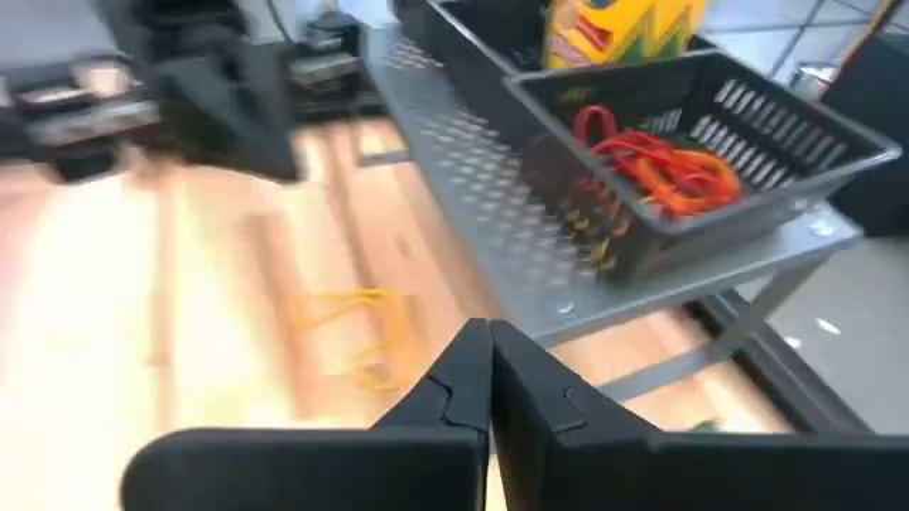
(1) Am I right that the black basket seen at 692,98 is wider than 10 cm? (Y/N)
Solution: Y.
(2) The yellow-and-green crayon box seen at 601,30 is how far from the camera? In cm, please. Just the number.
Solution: 26.7
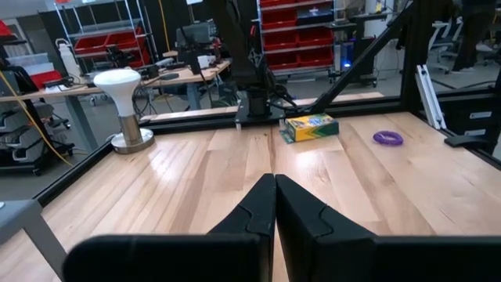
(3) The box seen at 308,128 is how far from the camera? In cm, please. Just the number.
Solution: 52.8
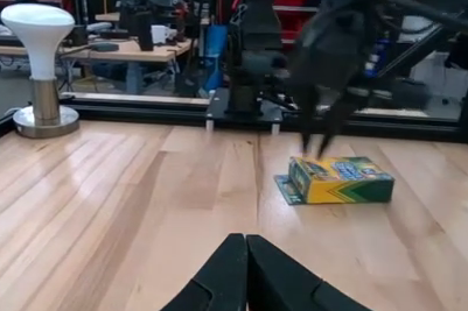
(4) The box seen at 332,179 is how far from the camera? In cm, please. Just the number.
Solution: 40.2
